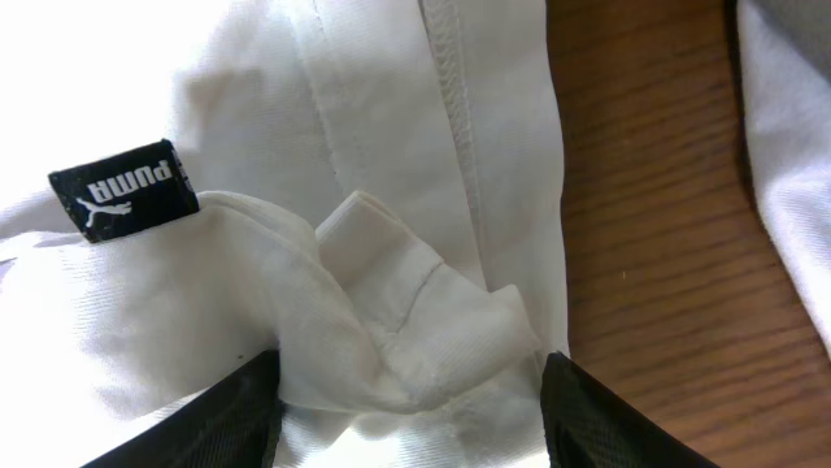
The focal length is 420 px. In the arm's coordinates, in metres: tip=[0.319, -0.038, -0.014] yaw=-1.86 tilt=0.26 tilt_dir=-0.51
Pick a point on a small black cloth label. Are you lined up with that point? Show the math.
Small black cloth label: at (125, 193)
Going straight down, the gripper lands at: (410, 386)
Error right in the image ≈ -0.054 m
Error up in the image ≈ 0.044 m
Image right, in the arm's axes = (cos(yaw), sin(yaw)) = (cos(-1.86), sin(-1.86)) = (-0.285, -0.958)
Image up, in the arm's axes = (-sin(yaw), cos(yaw)) = (0.958, -0.285)
Move = error right * image right + error up * image up = -0.054 * (-0.285, -0.958) + 0.044 * (0.958, -0.285) = (0.058, 0.039) m
Target = tip + move = (0.319, -0.038) + (0.058, 0.039) = (0.377, 0.001) m
Length of the move = sqrt(0.058^2 + 0.039^2) = 0.070 m
Lined up (within 0.02 m)? 0.070 >= 0.02, so no
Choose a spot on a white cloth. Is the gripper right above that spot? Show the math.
White cloth: at (786, 83)
Going straight down, the gripper lands at: (410, 386)
Error right in the image ≈ 0.070 m
Error up in the image ≈ 0.066 m
Image right, in the arm's axes = (cos(yaw), sin(yaw)) = (cos(-1.86), sin(-1.86)) = (-0.285, -0.958)
Image up, in the arm's axes = (-sin(yaw), cos(yaw)) = (0.958, -0.285)
Move = error right * image right + error up * image up = 0.070 * (-0.285, -0.958) + 0.066 * (0.958, -0.285) = (0.043, -0.086) m
Target = tip + move = (0.319, -0.038) + (0.043, -0.086) = (0.362, -0.124) m
Length of the move = sqrt(0.043^2 + (-0.086)^2) = 0.096 m
Lined up (within 0.02 m)? 0.096 >= 0.02, so no
